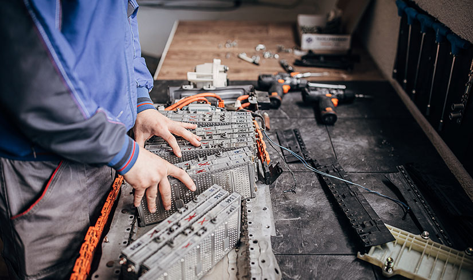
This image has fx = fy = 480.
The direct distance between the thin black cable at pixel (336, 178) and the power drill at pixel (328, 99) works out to 37.3 centimeters.
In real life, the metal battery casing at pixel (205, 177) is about 26.6 centimeters long.
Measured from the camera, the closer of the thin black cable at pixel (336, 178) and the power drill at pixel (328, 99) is the thin black cable.
